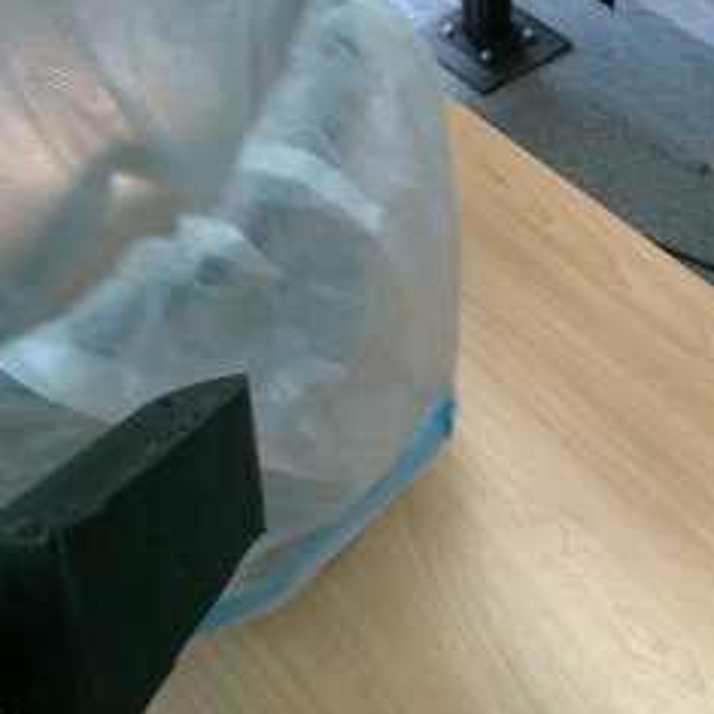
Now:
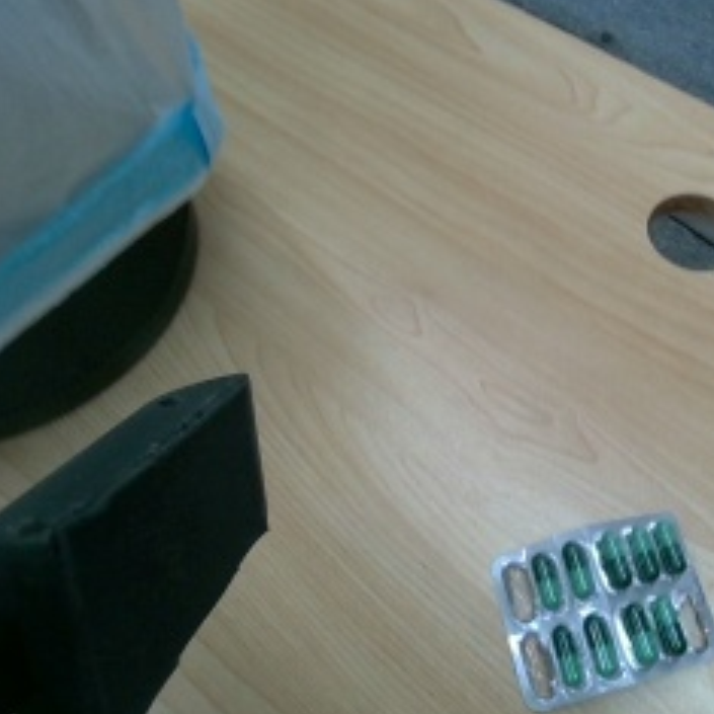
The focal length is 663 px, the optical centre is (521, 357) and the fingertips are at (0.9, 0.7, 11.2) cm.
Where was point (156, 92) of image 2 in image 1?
[427, 398]
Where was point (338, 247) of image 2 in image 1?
[507, 464]
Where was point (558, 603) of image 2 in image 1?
out of view
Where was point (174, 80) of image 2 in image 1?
[442, 391]
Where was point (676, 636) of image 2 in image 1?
out of view
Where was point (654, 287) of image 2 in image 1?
out of view
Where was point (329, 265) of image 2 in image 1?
[498, 479]
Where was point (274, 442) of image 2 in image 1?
[449, 635]
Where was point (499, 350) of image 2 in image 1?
[632, 579]
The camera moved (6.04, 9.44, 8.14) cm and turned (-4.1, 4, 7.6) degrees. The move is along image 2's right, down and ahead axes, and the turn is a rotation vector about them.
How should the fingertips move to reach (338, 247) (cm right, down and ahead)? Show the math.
In image 1: (507, 464)
Lens distortion: small
Corrected for the turn = (507, 464) rotated by (4.1, -4, -7.6) degrees = (472, 420)
Shift in y = 420 - 247 = 173 px
Pixels from centre = 420 - 357 = 63 px
Depth = (focal length × move down - pixels from centre × move ahead) / shift = (663 × 9.44 - 63 × 8.14) / 173 = (6258.72 - 512.82) / 173 = 5745.9 / 173 = 33.2 cm
Right of the camera = (x - centre x) × depth / focal length = (338 - 521) × 33.2 / 663 = -9.2 cm
Down from the camera = (y - centre y) × depth / focal length = (247 - 357) × 33.2 / 663 = -5.5 cm
Offset = (right, down, depth) - fingertips = (-9.2, -5.5, 33.2) - (0.9, 0.7, 11.2) = (-10.1, -6.2, 22.0) cm
Would the fingertips close on that exact spot? no
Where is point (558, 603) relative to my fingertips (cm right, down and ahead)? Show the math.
In image 1: out of view, so can't triangulate
Depth by eye ≈ 24.5 cm
Right of the camera = (x - centre x) × depth / focal length = (558 - 521) × 24.5 / 663 = 1.4 cm
Down from the camera = (y - centre y) × depth / focal length = (603 - 357) × 24.5 / 663 = 9.1 cm
Offset = (right, down, depth) - fingertips = (1.4, 9.1, 24.5) - (0.9, 0.7, 11.2) = (0.5, 8.4, 13.3) cm
Would the fingertips close on that exact spot? no
